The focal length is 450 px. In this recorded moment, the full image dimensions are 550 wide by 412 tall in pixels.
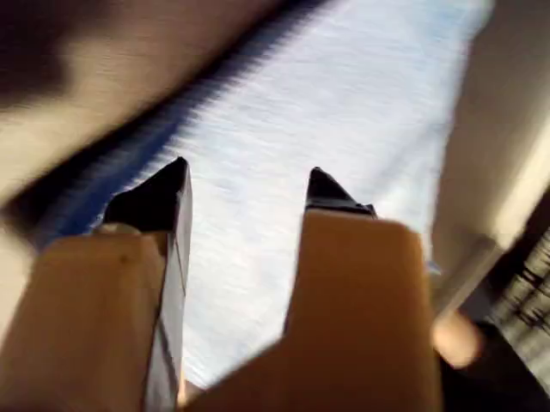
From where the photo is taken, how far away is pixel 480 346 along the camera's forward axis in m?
0.904

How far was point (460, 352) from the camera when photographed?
35.44 inches

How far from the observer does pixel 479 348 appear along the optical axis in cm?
90.3
